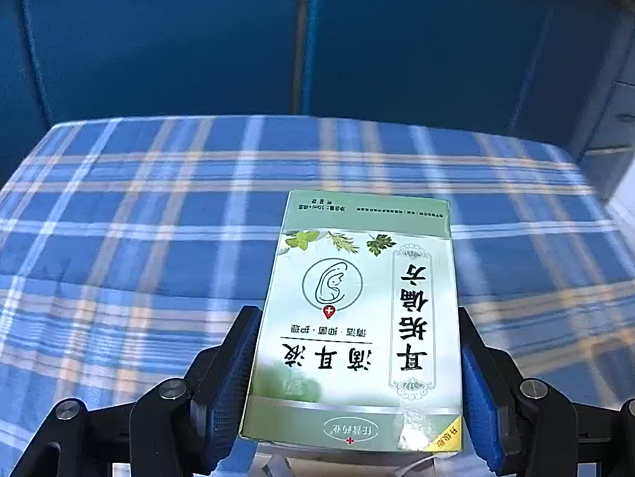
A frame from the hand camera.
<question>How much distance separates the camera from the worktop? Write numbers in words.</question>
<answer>Nine inches</answer>
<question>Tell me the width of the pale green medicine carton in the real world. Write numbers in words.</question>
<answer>Two inches</answer>
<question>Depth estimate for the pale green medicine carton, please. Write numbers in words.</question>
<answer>Four inches</answer>
